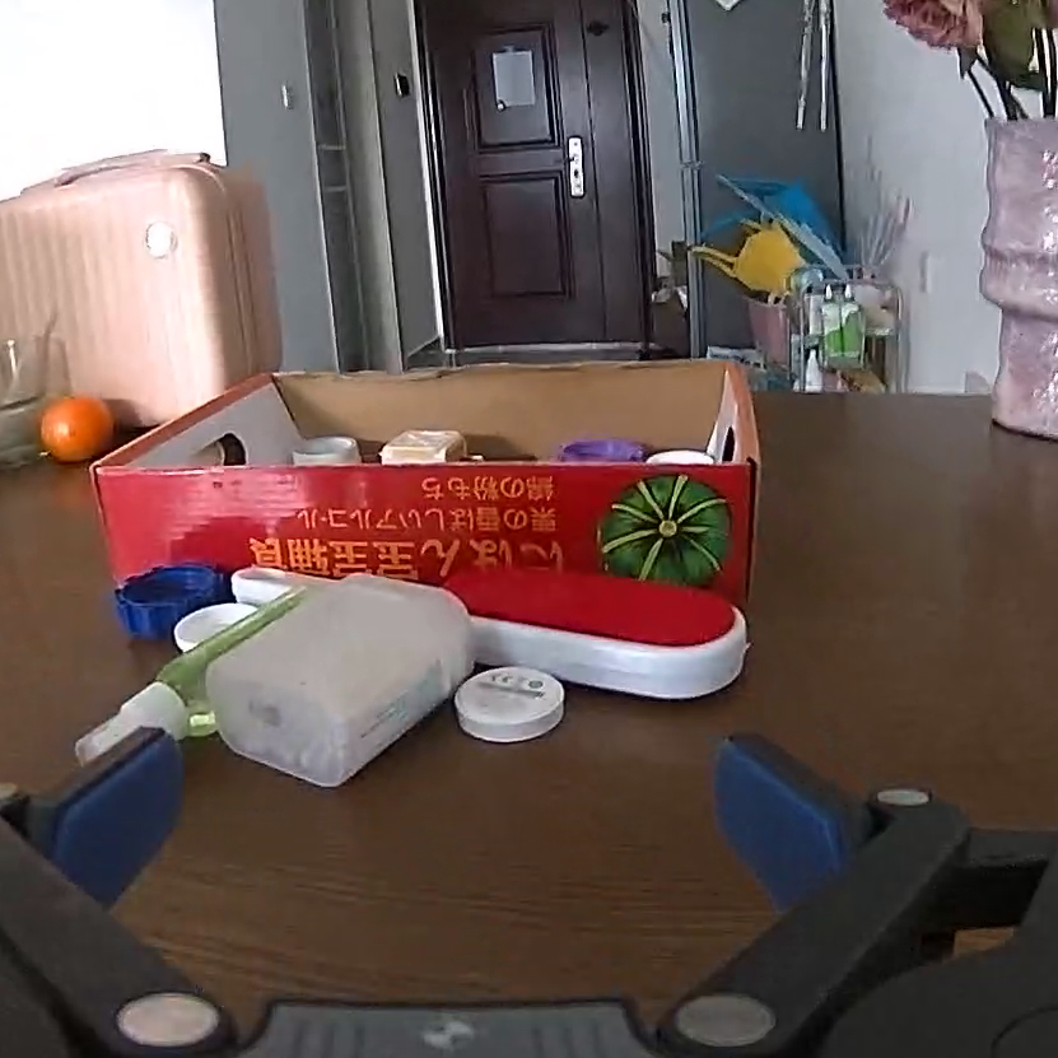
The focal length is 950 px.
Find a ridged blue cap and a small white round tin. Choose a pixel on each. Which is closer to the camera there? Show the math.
Ridged blue cap: pixel (159, 597), depth ≈ 45.4 cm
Small white round tin: pixel (509, 703), depth ≈ 34.1 cm
Compare the depths: 34.1 < 45.4
Closer to the camera: small white round tin
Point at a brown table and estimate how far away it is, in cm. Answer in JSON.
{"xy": [1022, 569], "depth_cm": 41.6}
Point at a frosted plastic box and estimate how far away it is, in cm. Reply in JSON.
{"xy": [341, 677], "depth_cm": 31.9}
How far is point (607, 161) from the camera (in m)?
4.650
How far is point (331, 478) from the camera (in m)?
0.432
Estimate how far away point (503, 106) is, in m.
4.679
